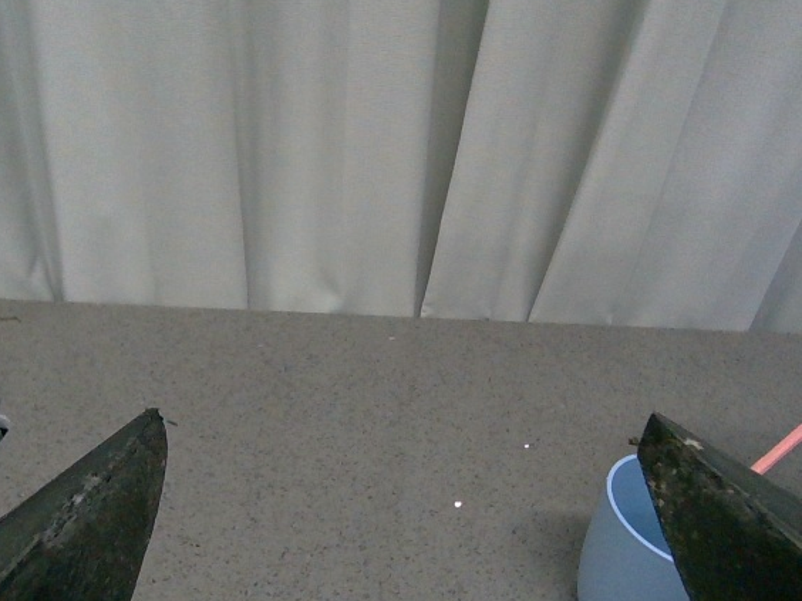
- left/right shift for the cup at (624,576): 14 centimeters to the right
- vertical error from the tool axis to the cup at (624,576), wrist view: 21 centimeters down
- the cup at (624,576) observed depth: 31 centimeters
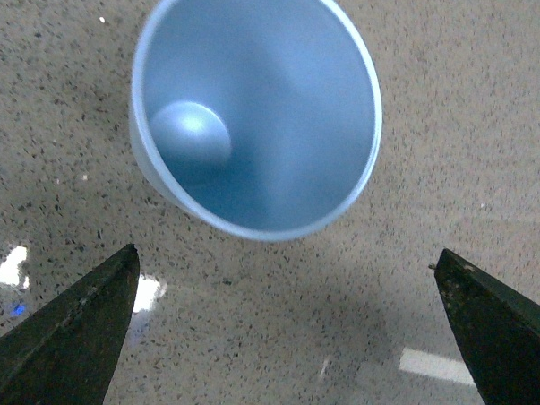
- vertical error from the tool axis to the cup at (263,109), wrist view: 2 centimeters up
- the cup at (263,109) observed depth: 17 centimeters
